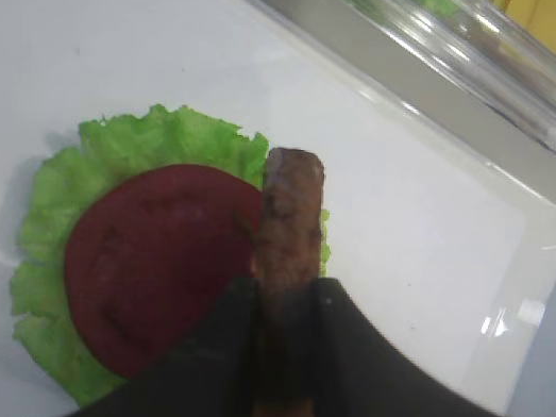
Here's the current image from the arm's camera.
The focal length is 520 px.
[request] Point to a brown patty, then give the depth in centimetres.
[reply] <290, 215>, 11.7 cm
[request] Depth of the spot at pixel <375, 320> from the viewer? Reply in plain English.
[reply] Its depth is about 24.6 cm.
[request] Need depth of the dark red disc at <155, 280> from the camera. Reply in plain English.
[reply] Roughly 18.7 cm.
